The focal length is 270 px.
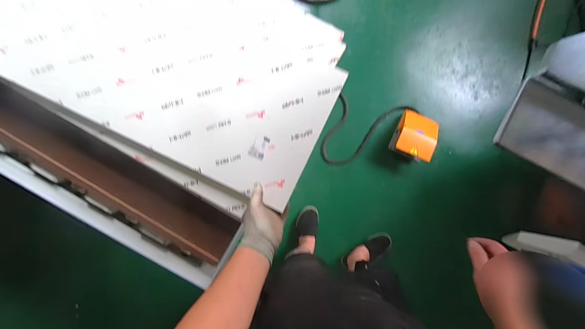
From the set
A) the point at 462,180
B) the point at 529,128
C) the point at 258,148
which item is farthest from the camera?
the point at 462,180

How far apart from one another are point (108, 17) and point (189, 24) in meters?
0.193

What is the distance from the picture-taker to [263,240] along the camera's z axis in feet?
1.619

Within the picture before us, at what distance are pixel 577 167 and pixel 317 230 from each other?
1.000 m

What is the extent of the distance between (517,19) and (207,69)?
1712 mm

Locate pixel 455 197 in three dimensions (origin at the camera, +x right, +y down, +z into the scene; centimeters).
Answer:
(81.6, 16.6, 132.8)

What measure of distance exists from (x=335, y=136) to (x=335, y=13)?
69.0cm

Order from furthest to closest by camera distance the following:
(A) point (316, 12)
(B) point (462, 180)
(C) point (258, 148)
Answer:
1. (A) point (316, 12)
2. (B) point (462, 180)
3. (C) point (258, 148)

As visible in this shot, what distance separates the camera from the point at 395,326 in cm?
35.8

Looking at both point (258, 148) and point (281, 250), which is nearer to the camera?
point (258, 148)

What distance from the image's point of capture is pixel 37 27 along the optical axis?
24.46 inches

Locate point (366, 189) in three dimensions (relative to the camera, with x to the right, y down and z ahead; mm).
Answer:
(394, 133, 1408)

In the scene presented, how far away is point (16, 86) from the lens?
2.050ft

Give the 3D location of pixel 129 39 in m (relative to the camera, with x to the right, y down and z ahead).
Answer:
(-0.380, -0.291, 0.619)

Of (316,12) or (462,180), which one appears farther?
(316,12)

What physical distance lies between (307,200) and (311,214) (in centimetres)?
8.0

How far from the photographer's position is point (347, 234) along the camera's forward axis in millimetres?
1406

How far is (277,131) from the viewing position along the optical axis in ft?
1.961

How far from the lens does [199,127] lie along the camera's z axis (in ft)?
1.969

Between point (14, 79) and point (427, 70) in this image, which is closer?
point (14, 79)

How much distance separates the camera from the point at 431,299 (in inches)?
52.01

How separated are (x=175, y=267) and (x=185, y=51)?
53.2 cm

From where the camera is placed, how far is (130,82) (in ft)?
1.998
